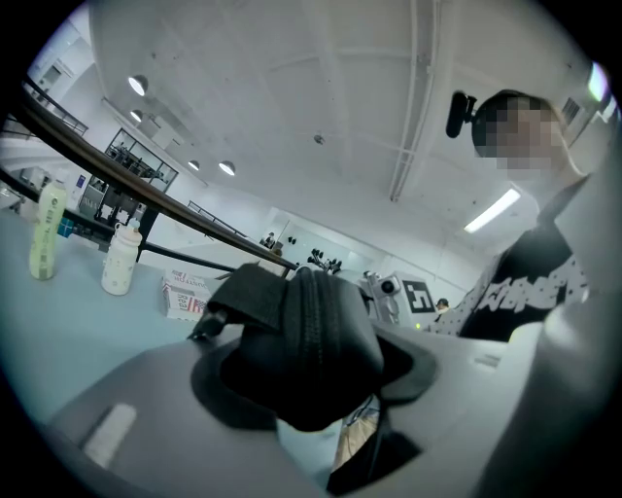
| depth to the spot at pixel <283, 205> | 13.7ft |
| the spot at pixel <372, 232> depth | 11.1ft |
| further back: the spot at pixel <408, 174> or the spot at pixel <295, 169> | the spot at pixel <295, 169> |
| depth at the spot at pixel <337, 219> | 12.1ft |
